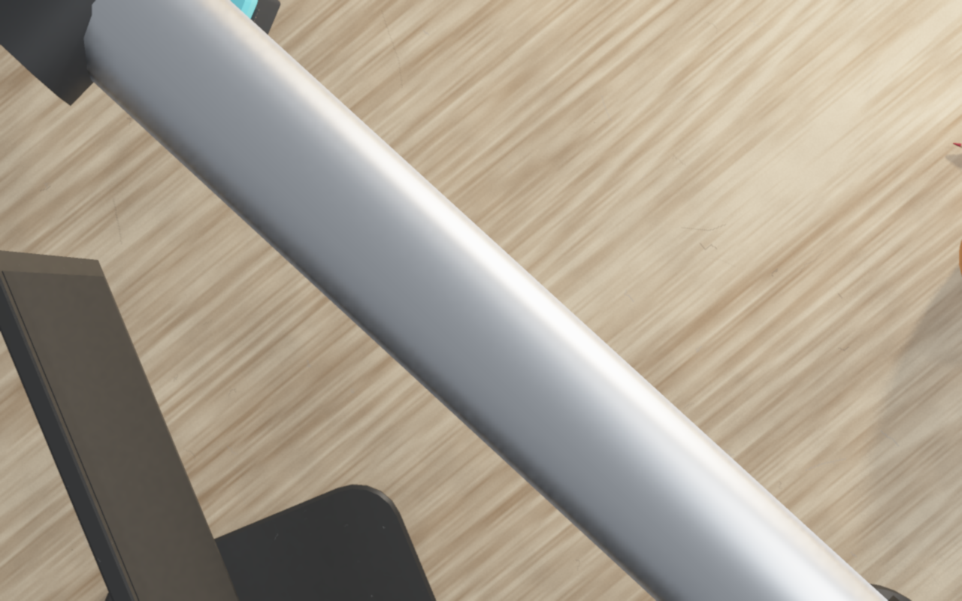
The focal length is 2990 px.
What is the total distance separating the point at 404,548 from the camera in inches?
62.51

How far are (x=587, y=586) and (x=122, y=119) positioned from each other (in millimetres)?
352

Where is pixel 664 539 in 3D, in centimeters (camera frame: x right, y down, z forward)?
(6.4, 8.3, 103.5)

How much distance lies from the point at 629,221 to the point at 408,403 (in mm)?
153

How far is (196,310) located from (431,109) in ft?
0.541

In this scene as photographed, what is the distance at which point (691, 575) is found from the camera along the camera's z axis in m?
1.035

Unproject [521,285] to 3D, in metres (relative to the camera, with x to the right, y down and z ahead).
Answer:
(0.014, -0.005, 1.055)

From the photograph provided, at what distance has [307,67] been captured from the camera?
62.89 inches

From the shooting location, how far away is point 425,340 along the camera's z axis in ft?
3.440

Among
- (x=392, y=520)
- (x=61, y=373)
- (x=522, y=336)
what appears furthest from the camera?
(x=392, y=520)

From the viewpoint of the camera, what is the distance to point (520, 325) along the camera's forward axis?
1045 mm

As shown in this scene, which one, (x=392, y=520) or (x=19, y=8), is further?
(x=392, y=520)

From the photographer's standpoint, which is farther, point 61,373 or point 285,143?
point 61,373

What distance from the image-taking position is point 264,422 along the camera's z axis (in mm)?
1598

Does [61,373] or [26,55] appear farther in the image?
[61,373]

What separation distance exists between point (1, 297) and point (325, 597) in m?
0.494

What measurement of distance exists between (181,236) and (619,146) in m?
0.239

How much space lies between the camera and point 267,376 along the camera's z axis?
1598 millimetres

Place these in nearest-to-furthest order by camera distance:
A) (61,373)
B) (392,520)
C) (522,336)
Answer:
1. (522,336)
2. (61,373)
3. (392,520)

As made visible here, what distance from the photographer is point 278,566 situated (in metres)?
1.588

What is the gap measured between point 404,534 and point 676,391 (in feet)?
0.536

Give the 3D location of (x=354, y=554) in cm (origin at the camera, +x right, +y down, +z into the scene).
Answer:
(-6.7, 13.4, 158.8)

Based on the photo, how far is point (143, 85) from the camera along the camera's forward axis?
1062 millimetres
